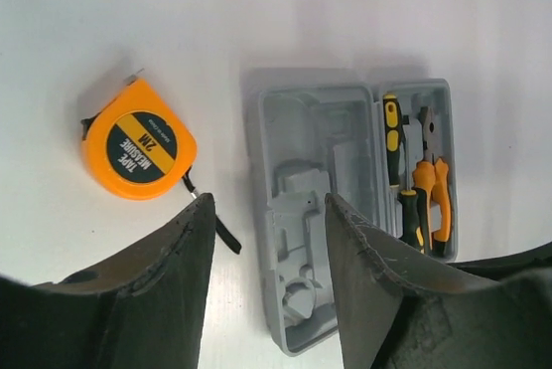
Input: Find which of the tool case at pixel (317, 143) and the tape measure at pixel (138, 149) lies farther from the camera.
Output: The tool case lies farther out.
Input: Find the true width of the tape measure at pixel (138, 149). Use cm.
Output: Close to 5.6 cm.
